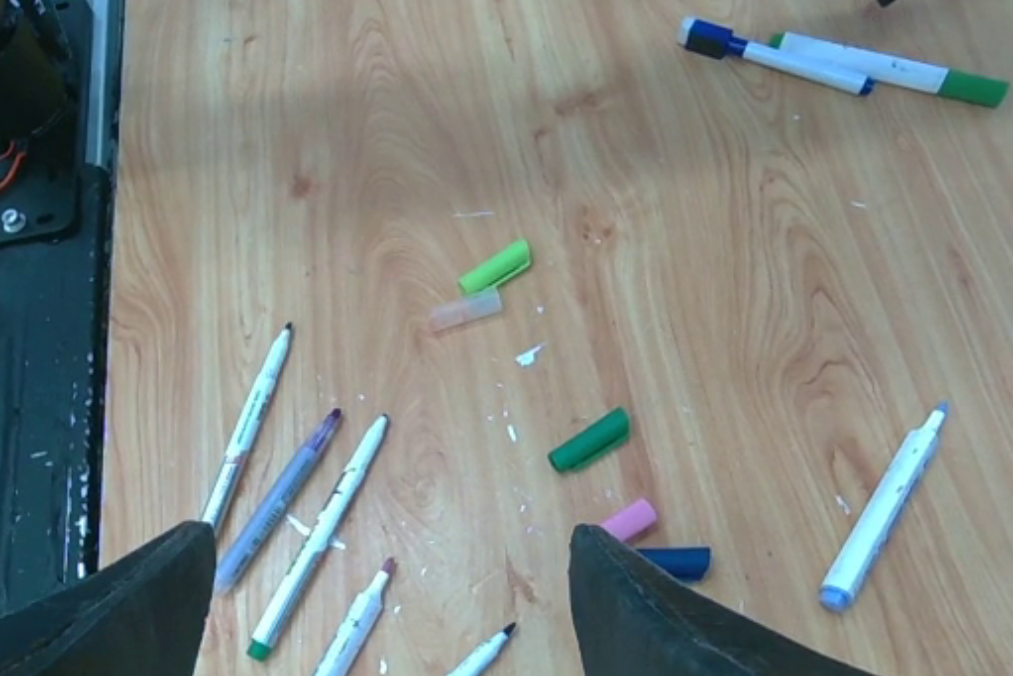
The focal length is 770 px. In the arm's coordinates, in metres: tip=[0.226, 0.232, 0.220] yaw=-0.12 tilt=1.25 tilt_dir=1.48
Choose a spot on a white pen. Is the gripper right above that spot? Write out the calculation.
White pen: at (316, 546)
Where the gripper would land: (453, 663)
Error right in the image ≈ -0.063 m
Error up in the image ≈ 0.054 m
Image right, in the arm's axes = (cos(yaw), sin(yaw)) = (cos(-0.12), sin(-0.12)) = (0.993, -0.120)
Image up, in the arm's axes = (-sin(yaw), cos(yaw)) = (0.120, 0.993)
Move = error right × image right + error up × image up = -0.063 × (0.993, -0.120) + 0.054 × (0.120, 0.993) = (-0.056, 0.061) m
Target = tip + move = (0.226, 0.232) + (-0.056, 0.061) = (0.170, 0.293) m
Distance to move = √((-0.056)² + 0.061²) = 0.083 m
Lined up (within 0.02 m)? 0.083 ≥ 0.02, so no
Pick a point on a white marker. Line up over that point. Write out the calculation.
White marker: at (871, 532)
Where the gripper would land: (453, 663)
Error right in the image ≈ 0.183 m
Error up in the image ≈ 0.052 m
Image right, in the arm's axes = (cos(yaw), sin(yaw)) = (cos(-0.12), sin(-0.12)) = (0.993, -0.120)
Image up, in the arm's axes = (-sin(yaw), cos(yaw)) = (0.120, 0.993)
Move = error right × image right + error up × image up = 0.183 × (0.993, -0.120) + 0.052 × (0.120, 0.993) = (0.188, 0.030) m
Target = tip + move = (0.226, 0.232) + (0.188, 0.030) = (0.414, 0.262) m
Distance to move = √(0.188² + 0.030²) = 0.190 m
Lined up already (within 0.02 m)? 0.190 ≥ 0.02, so no
